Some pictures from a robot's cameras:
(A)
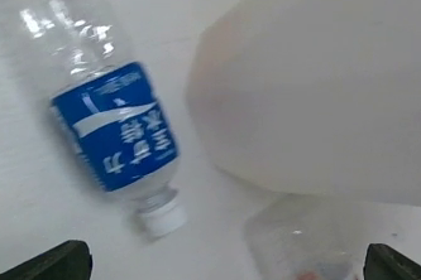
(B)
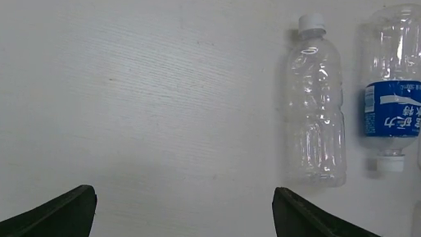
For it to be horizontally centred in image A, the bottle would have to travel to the right.
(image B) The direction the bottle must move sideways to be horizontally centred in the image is left.
